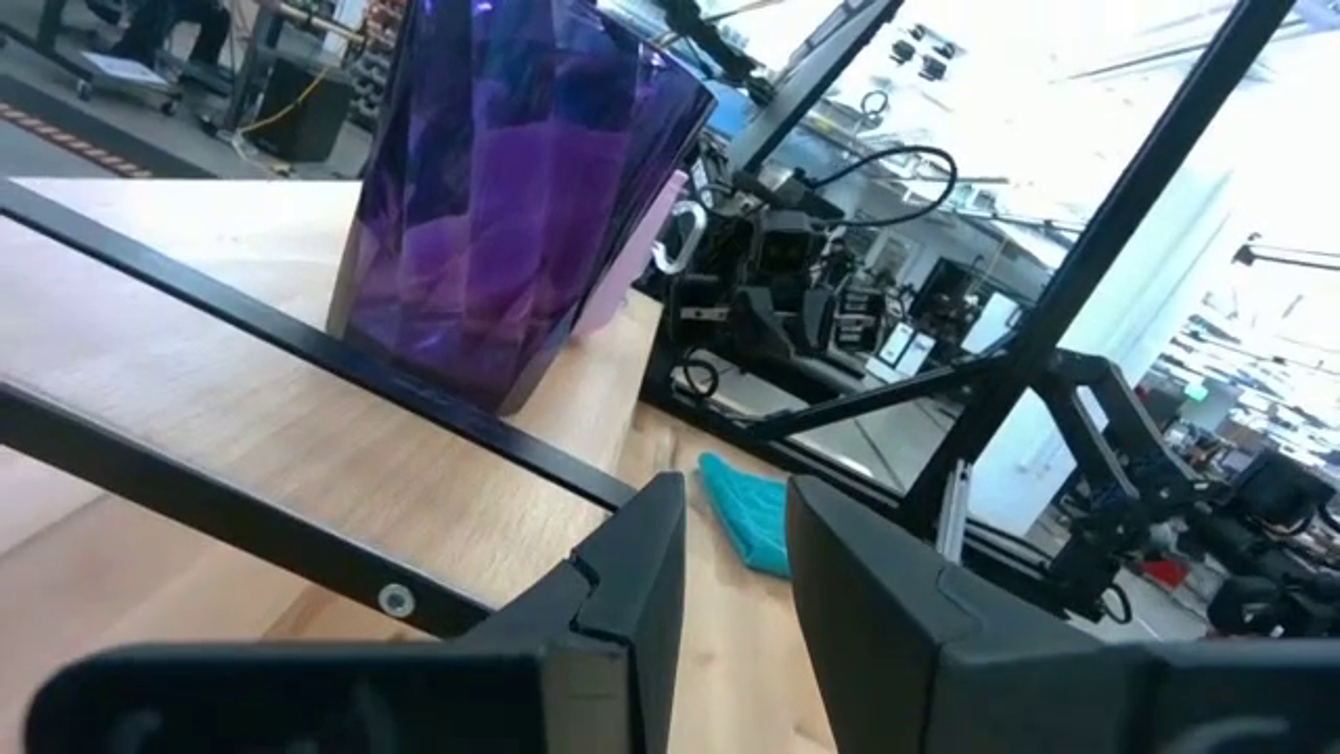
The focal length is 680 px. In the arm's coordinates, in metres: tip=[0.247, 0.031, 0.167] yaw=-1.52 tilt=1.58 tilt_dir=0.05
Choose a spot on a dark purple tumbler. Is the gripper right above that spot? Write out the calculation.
Dark purple tumbler: at (503, 189)
Spot straight below the gripper: (585, 739)
Error right in the picture ≈ -0.069 m
Error up in the picture ≈ 0.085 m
Picture right, in the arm's axes = (cos(yaw), sin(yaw)) = (cos(-1.52), sin(-1.52)) = (0.051, -0.999)
Picture up, in the arm's axes = (-sin(yaw), cos(yaw)) = (0.999, 0.051)
Move = error right · picture right + error up · picture up = -0.069 · (0.051, -0.999) + 0.085 · (0.999, 0.051) = (0.081, 0.073) m
Goal = tip + move = (0.247, 0.031) + (0.081, 0.073) = (0.328, 0.104) m
Length of the move = √(0.081² + 0.073²) = 0.109 m
Lined up (within 0.02 m)? 0.109 ≥ 0.02, so no
